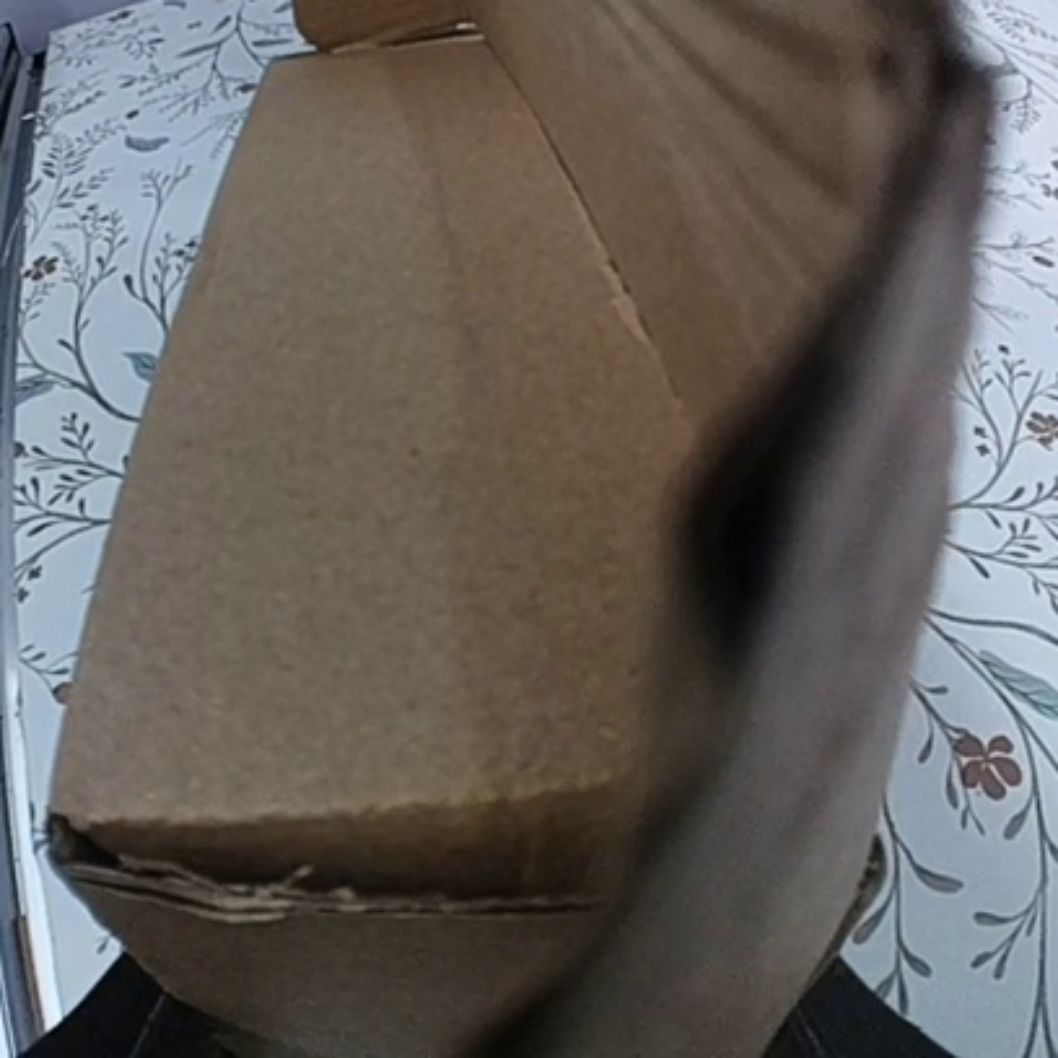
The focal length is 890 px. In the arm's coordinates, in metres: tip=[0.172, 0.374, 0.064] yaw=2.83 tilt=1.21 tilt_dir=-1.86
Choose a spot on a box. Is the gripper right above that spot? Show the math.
Box: at (405, 462)
Going straight down, the gripper lands at: (470, 886)
Offset right in the picture ≈ 0.000 m
Offset up in the picture ≈ 0.020 m
Picture right, in the arm's axes = (cos(yaw), sin(yaw)) = (cos(2.83), sin(2.83)) = (-0.952, 0.307)
Picture up, in the arm's axes = (-sin(yaw), cos(yaw)) = (-0.307, -0.952)
Move = offset right × picture right + offset up × picture up = 0.000 × (-0.952, 0.307) + 0.020 × (-0.307, -0.952) = (-0.006, -0.019) m
Goal = tip + move = (0.172, 0.374) + (-0.006, -0.019) = (0.166, 0.355) m
Distance to move = √((-0.006)² + (-0.019)²) = 0.01992 m
Lined up (within 0.02 m)? 0.01992 < 0.02, so yes
